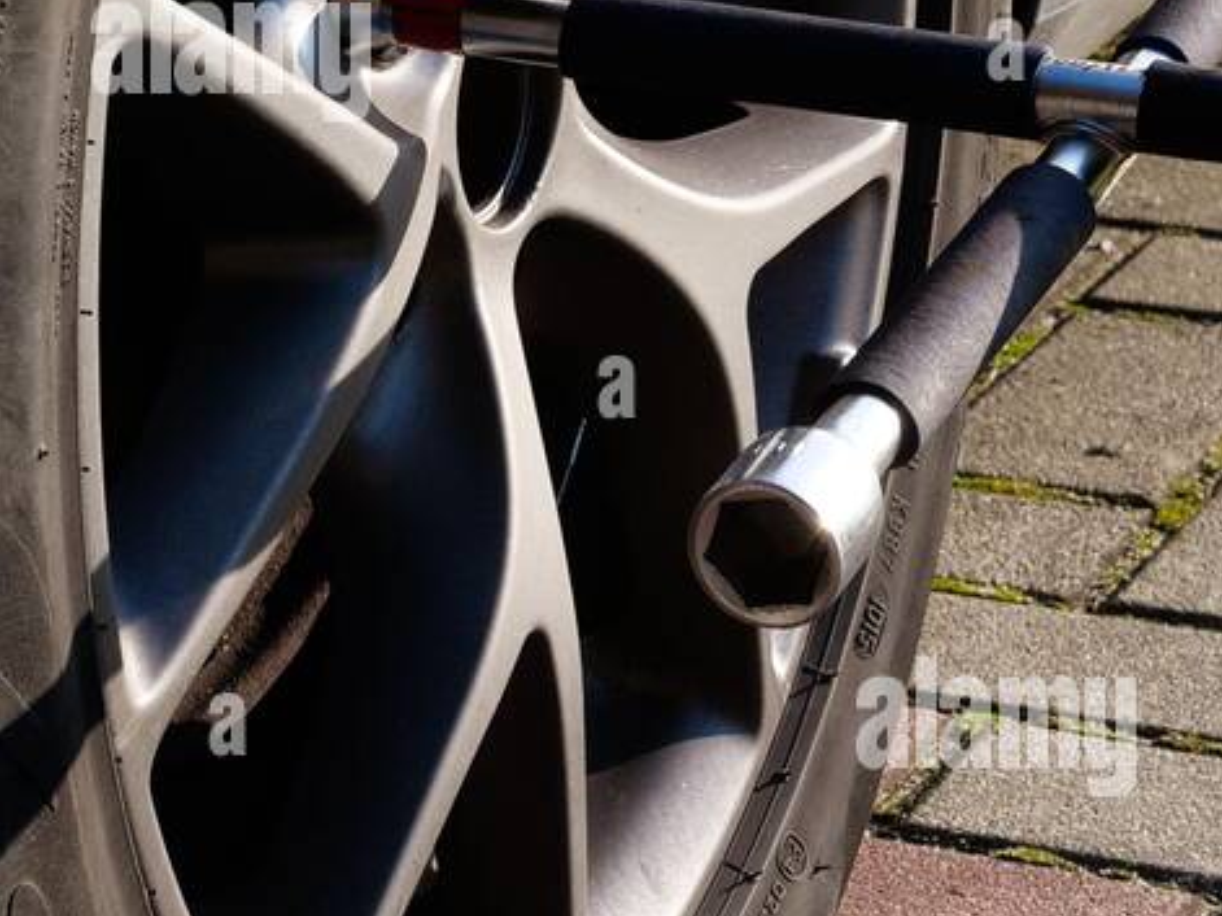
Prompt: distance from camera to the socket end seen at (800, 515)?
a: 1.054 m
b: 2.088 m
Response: a

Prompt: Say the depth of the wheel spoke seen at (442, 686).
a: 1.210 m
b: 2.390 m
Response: a

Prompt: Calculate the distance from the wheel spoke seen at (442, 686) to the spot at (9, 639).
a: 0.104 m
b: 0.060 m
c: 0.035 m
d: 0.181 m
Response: d

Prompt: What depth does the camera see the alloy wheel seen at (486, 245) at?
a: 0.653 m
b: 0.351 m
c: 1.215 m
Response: c

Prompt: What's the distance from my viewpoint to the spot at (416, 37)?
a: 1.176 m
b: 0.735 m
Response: a

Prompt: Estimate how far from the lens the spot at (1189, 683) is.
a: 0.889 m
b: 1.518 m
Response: b

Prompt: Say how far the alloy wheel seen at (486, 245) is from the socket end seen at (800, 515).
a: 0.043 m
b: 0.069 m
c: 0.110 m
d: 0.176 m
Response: d

